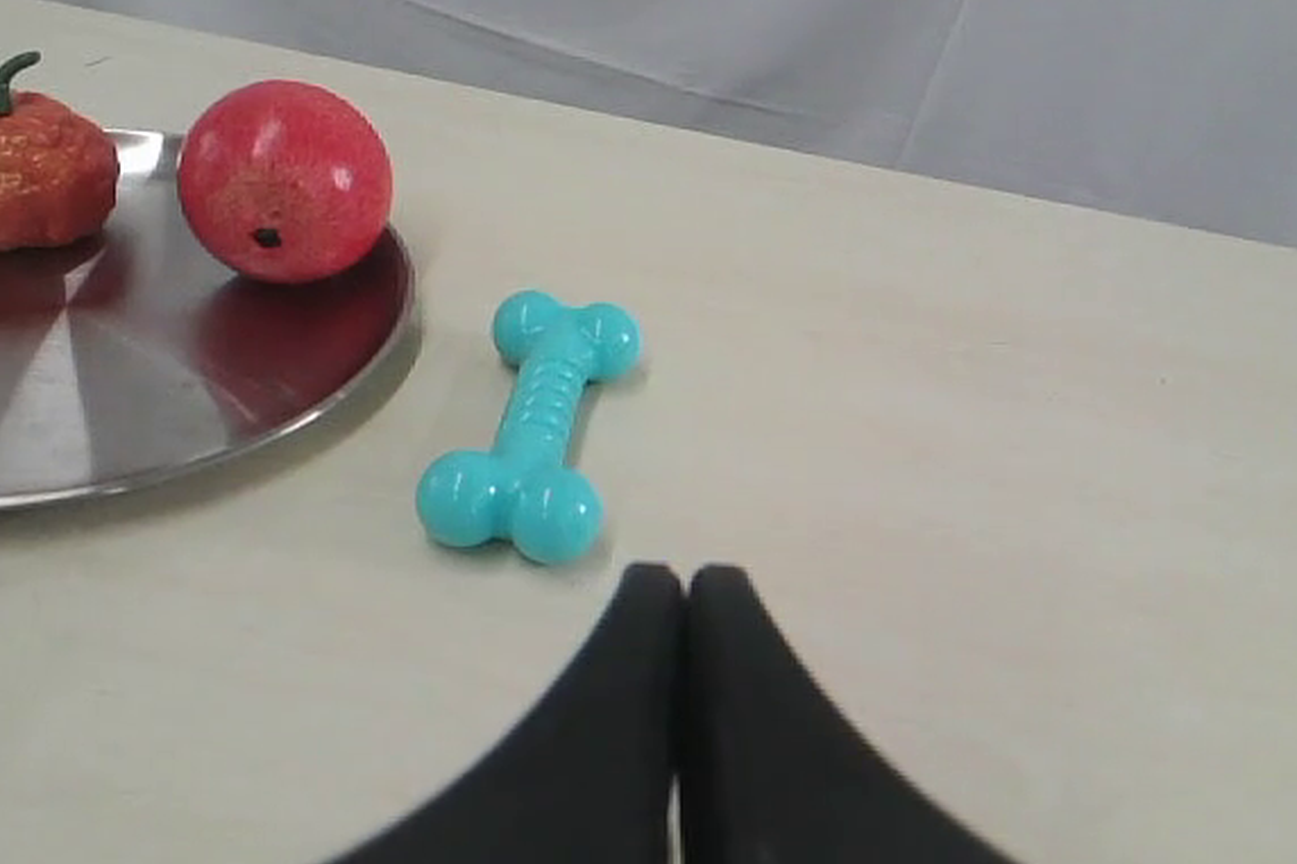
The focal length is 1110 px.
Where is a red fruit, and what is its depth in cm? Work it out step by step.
Location: (286, 182)
Endpoints: (284, 80), (284, 282)
Apparent size = 282 − 80 = 202 px
Actual size ≈ 7.8 cm
Distance = focal length × actual size ÷ apparent size = 1110 × 7.8 ÷ 202 = 42.9 cm
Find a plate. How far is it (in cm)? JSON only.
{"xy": [114, 363], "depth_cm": 40.9}
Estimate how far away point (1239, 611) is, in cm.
39.7
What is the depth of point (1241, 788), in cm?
33.3
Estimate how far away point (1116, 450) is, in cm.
46.6
